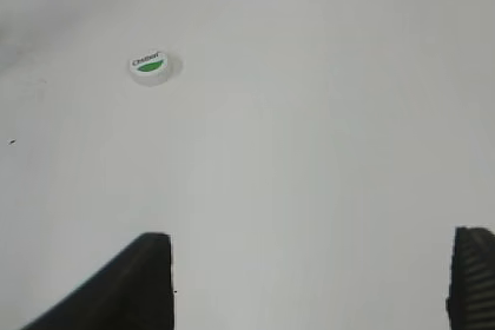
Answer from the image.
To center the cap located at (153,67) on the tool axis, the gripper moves 12 centimetres to the left and 5 centimetres down.
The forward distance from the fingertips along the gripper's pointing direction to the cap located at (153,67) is 34 centimetres.
